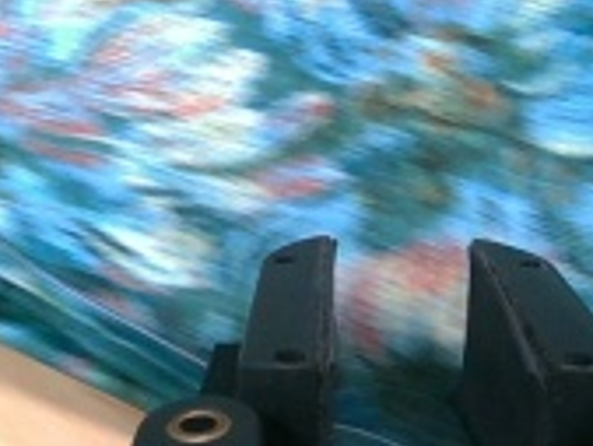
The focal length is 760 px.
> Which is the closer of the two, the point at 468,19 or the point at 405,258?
the point at 405,258
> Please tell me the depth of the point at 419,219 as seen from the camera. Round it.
approx. 12 centimeters
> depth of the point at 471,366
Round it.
approx. 9 centimeters
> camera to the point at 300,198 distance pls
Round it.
approx. 12 centimeters
